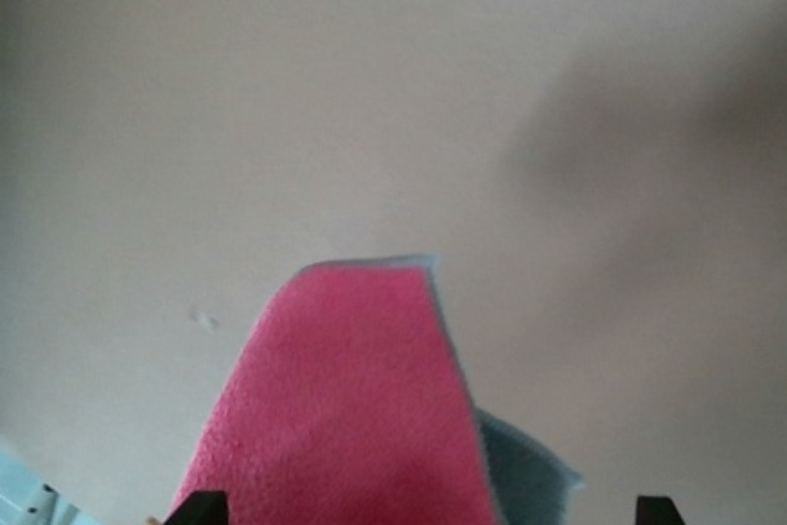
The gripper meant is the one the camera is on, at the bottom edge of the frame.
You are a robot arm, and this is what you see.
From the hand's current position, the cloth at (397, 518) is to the left.
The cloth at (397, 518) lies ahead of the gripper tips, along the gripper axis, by 1.4 centimeters.
